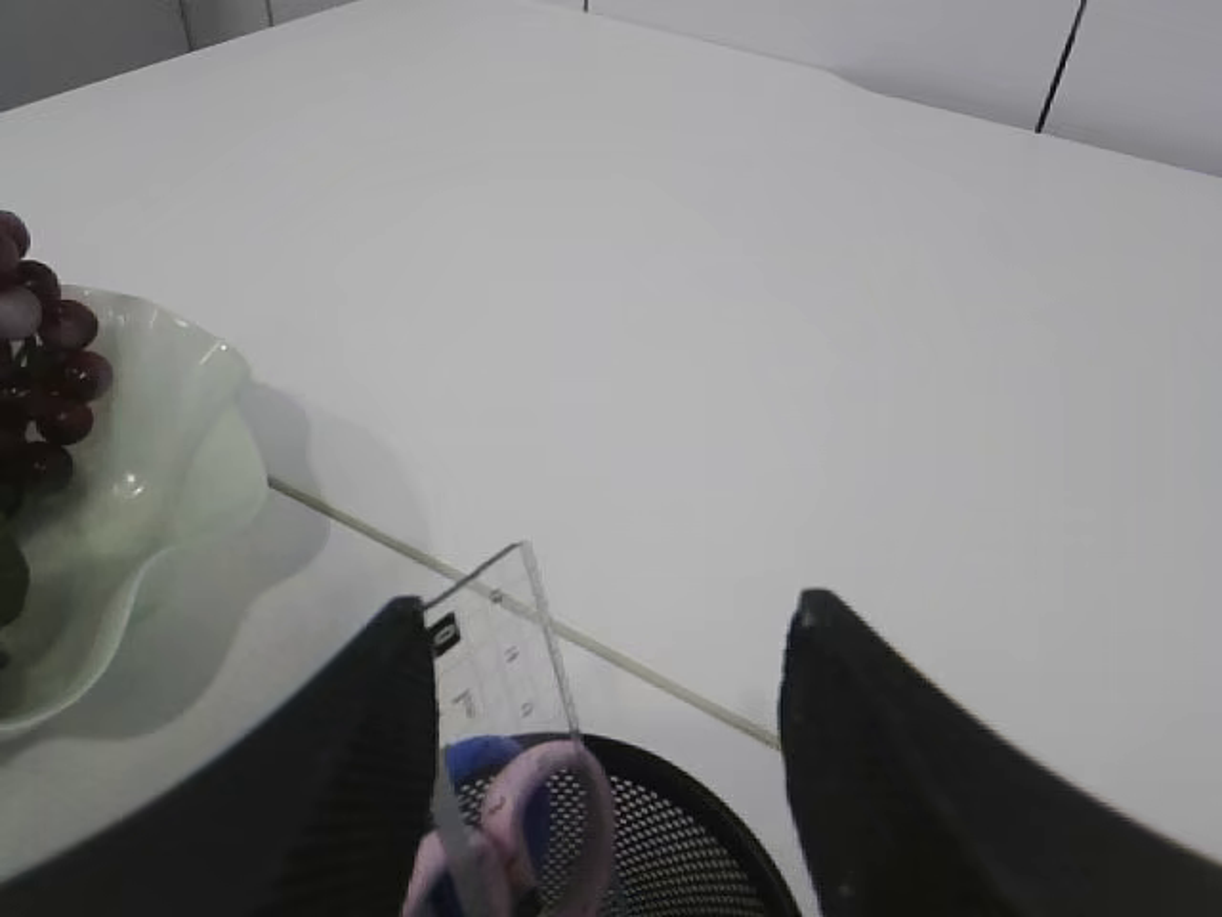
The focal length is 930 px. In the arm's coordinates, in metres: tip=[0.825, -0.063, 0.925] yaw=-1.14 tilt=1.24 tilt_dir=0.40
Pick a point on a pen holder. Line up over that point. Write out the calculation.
Pen holder: pixel (669, 841)
Where the gripper would land: (575, 820)
Offset right in the picture ≈ 0.017 m
Offset up in the picture ≈ 0.002 m
Picture right, in the arm's axes = (cos(yaw), sin(yaw)) = (cos(-1.14), sin(-1.14)) = (0.418, -0.909)
Picture up, in the arm's axes = (-sin(yaw), cos(yaw)) = (0.909, 0.418)
Move = offset right · picture right + offset up · picture up = 0.017 · (0.418, -0.909) + 0.002 · (0.909, 0.418) = (0.009, -0.015) m
Target = tip + move = (0.825, -0.063) + (0.009, -0.015) = (0.834, -0.078) m
Length of the move = √(0.009² + (-0.015)²) = 0.017 m
Lined up to begin with (within 0.02 m)? 0.017 < 0.02, so yes
